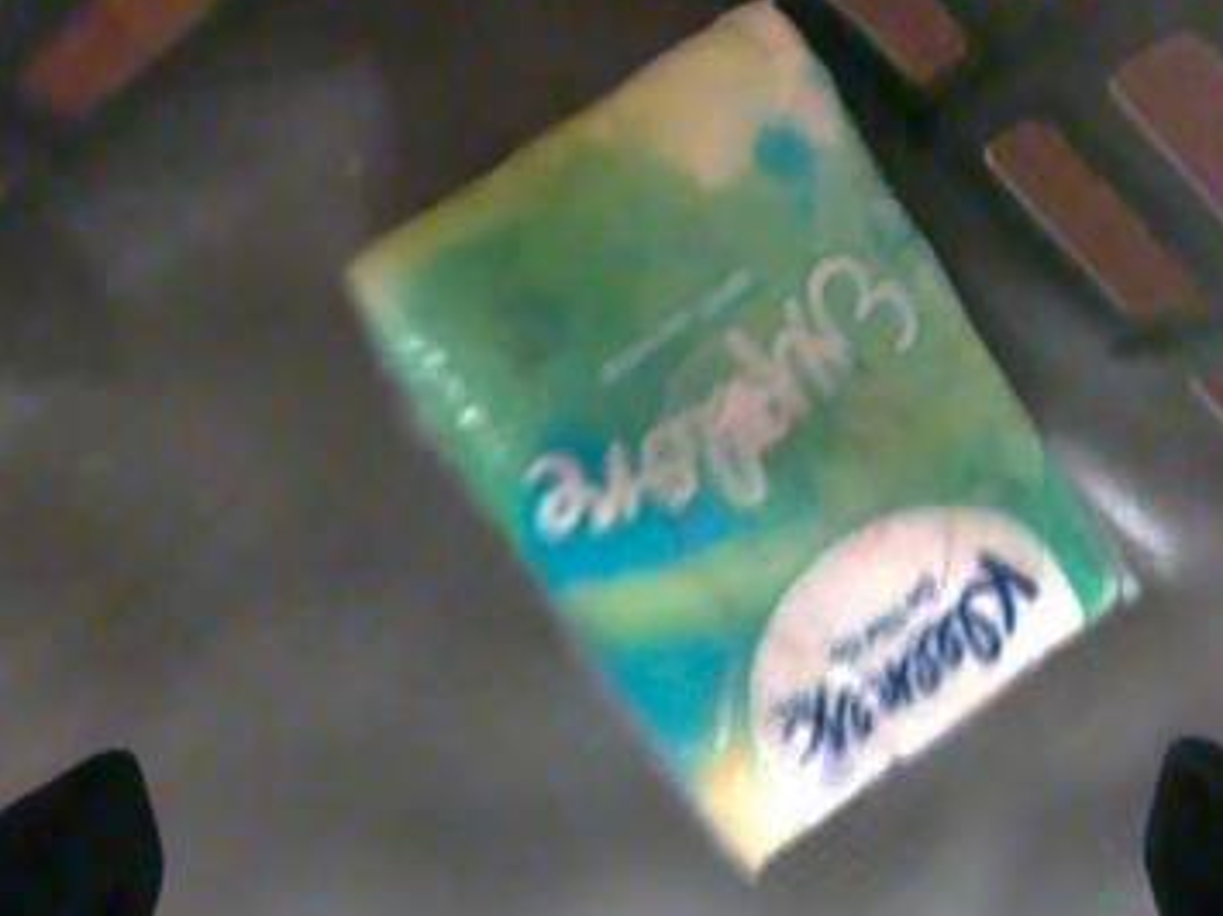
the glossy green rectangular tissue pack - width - 5cm
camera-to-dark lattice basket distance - 13cm
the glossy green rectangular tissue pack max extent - 7cm
